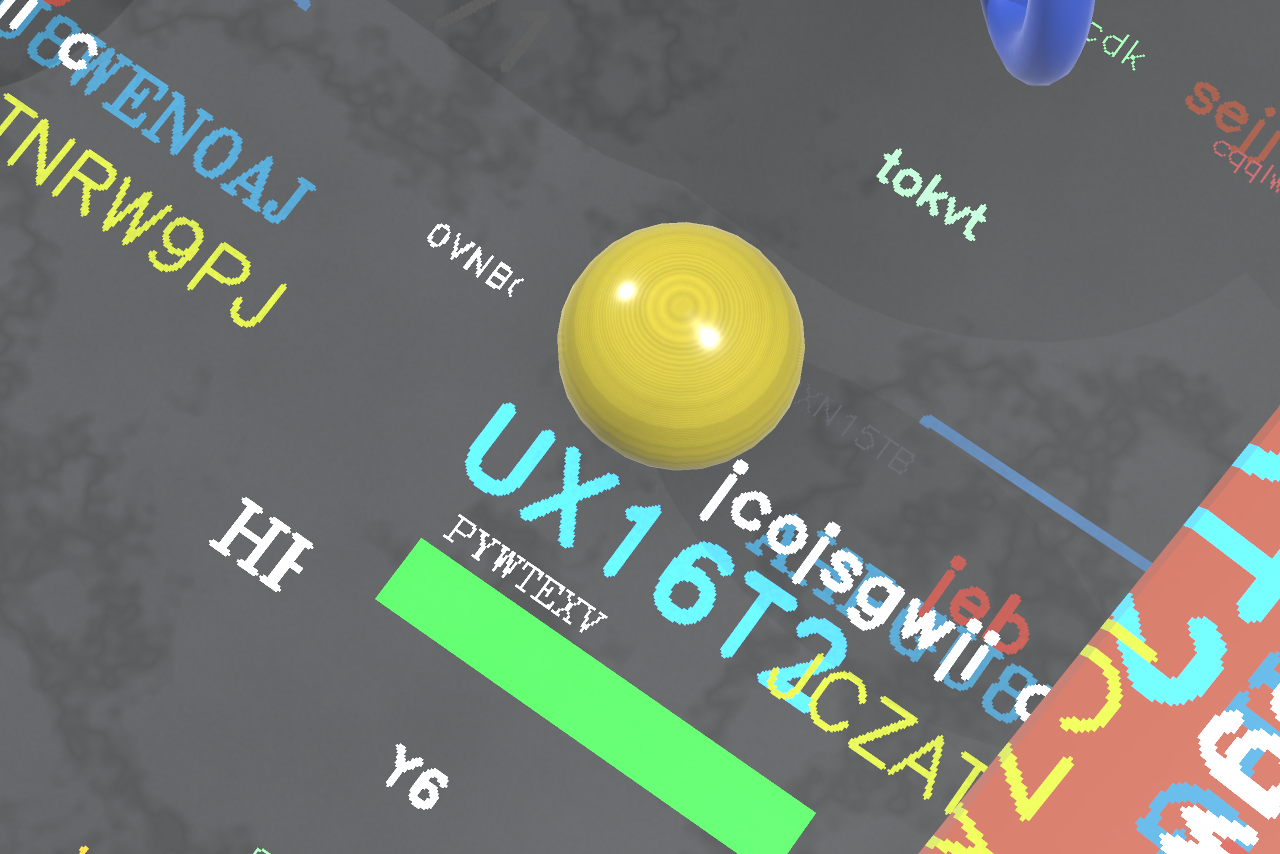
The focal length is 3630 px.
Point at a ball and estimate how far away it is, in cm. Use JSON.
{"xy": [680, 346], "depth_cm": 56.4}
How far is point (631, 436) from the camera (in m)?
0.573
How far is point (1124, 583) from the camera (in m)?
0.593
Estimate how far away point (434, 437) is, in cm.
60.0
